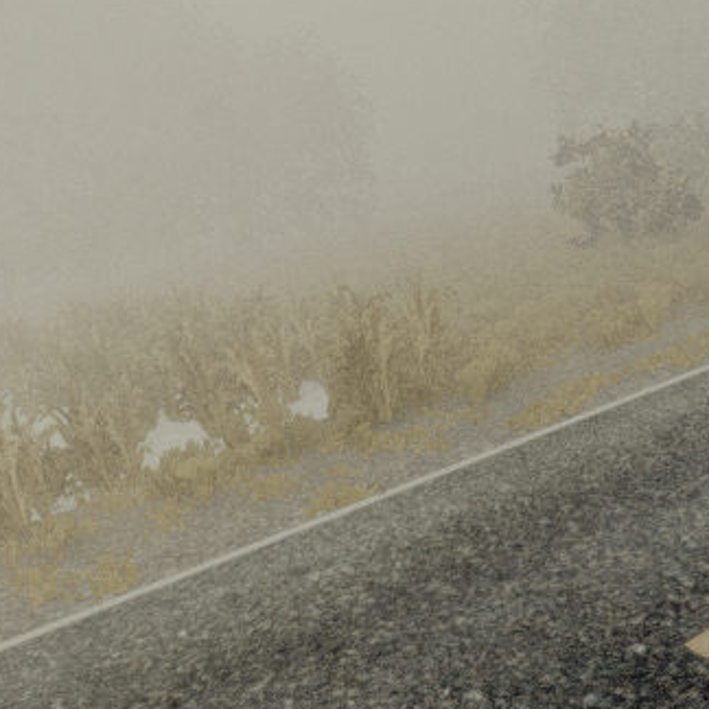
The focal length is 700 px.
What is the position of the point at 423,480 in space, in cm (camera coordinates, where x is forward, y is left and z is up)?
(801, -74, -139)

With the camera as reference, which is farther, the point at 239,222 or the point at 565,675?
the point at 239,222

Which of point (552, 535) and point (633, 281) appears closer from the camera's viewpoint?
point (552, 535)

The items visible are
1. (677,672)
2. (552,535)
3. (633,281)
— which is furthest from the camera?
(633,281)

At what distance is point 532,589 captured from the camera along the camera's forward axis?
5582 millimetres

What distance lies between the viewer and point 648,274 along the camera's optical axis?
15764mm

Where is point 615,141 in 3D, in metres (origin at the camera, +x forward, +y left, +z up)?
(20.43, -7.41, 6.17)

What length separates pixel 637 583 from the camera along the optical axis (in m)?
5.47

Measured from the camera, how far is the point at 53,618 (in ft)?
21.8

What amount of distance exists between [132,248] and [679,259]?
2969cm

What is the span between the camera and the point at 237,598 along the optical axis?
243 inches

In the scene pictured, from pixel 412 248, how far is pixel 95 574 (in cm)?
2306

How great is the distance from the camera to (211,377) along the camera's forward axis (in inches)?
465

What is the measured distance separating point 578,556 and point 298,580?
2.37 metres

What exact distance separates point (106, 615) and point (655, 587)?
457 cm

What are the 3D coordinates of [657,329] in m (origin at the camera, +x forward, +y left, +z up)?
(12.77, -5.27, 0.48)

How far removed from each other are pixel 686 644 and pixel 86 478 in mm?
8418

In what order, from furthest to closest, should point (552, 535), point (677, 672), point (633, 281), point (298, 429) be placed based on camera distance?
point (633, 281)
point (298, 429)
point (552, 535)
point (677, 672)

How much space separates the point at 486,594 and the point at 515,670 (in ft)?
2.88

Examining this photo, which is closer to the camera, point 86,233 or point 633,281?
point 633,281

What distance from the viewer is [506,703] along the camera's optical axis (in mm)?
4499

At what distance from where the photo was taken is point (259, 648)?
5414mm
